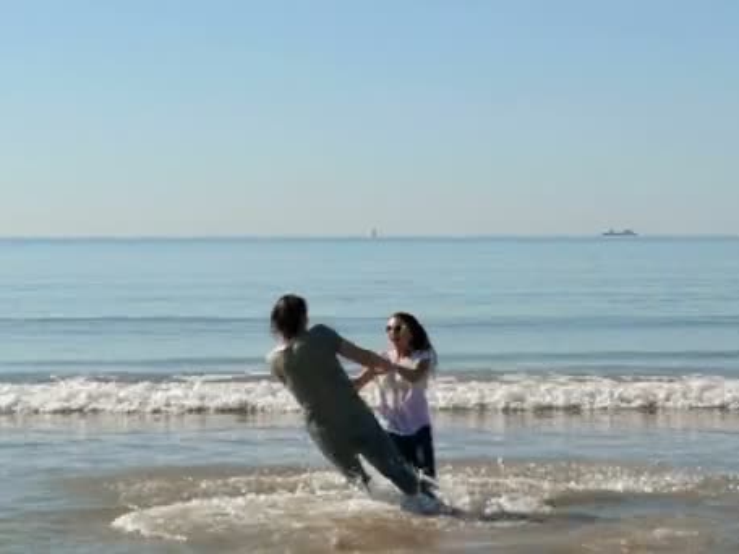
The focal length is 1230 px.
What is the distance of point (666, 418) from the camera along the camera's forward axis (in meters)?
16.7

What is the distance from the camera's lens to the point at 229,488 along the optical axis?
1136 centimetres

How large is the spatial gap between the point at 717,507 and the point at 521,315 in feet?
101

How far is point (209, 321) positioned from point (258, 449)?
25582mm

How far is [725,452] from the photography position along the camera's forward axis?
13526 mm

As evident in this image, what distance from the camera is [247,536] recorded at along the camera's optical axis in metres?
9.12

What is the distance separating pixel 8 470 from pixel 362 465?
4.48m

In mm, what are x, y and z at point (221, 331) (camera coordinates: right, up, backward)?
(-4314, -1580, -35754)

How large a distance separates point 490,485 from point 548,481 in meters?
0.64

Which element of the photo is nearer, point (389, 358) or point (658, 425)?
point (389, 358)

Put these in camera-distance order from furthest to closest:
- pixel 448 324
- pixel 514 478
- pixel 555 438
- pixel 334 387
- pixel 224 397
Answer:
pixel 448 324, pixel 224 397, pixel 555 438, pixel 514 478, pixel 334 387

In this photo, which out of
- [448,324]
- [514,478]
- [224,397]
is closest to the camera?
[514,478]

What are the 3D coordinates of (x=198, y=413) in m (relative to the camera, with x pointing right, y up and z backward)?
(-2.43, -1.94, -17.45)

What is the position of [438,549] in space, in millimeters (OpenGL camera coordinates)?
(485, -1922, -8660)

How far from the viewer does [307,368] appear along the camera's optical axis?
9099 mm

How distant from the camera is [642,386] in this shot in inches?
750

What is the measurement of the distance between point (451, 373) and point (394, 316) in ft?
47.8

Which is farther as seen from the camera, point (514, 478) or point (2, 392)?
point (2, 392)

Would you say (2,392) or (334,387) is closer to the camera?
(334,387)

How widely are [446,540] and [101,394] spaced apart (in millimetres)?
10228

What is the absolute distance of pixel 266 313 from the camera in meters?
42.2

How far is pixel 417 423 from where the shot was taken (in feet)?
32.5

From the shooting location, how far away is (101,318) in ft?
133
